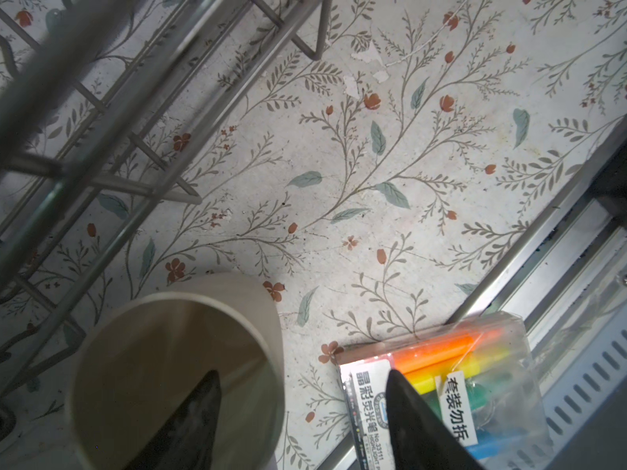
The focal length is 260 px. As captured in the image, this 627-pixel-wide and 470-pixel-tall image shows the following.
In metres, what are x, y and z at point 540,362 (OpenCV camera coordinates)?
(0.178, 0.094, 0.215)

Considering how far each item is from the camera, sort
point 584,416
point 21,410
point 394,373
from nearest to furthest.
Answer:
point 394,373, point 21,410, point 584,416

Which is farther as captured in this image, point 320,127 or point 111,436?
point 320,127

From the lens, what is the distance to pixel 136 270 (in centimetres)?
19.1

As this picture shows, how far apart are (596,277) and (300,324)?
23.5 centimetres

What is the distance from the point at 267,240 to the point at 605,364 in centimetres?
28.2

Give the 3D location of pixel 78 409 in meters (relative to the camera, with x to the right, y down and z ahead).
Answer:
(-0.085, 0.059, 0.091)

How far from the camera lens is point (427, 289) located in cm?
20.8

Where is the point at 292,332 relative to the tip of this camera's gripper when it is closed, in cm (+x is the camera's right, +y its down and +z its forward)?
(-1.2, 1.9, 10.8)

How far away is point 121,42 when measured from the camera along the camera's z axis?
0.605 feet

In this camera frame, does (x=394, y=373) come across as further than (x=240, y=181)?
No

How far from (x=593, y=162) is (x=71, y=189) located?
1.041ft

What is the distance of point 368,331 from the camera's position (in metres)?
0.206

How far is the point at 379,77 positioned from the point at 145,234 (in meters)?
0.206

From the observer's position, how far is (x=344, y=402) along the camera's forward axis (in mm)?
206

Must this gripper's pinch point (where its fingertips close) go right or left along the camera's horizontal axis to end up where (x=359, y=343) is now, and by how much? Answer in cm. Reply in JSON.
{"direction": "right", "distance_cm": 4.0}

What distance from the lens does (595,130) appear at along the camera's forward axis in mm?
212

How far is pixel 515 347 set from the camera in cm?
19.6

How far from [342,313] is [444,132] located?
0.150m

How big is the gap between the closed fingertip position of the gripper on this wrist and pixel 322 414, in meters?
0.137

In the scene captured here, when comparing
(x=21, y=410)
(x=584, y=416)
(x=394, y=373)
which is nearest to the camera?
(x=394, y=373)

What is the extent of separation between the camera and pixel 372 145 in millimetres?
201

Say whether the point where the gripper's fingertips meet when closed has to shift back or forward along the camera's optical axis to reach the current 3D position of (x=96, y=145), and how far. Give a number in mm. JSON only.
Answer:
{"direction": "back", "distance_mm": 35}

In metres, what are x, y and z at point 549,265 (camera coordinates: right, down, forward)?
(0.185, 0.022, 0.215)

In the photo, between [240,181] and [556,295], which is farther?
[556,295]

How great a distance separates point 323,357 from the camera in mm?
204

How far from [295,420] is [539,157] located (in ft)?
0.875
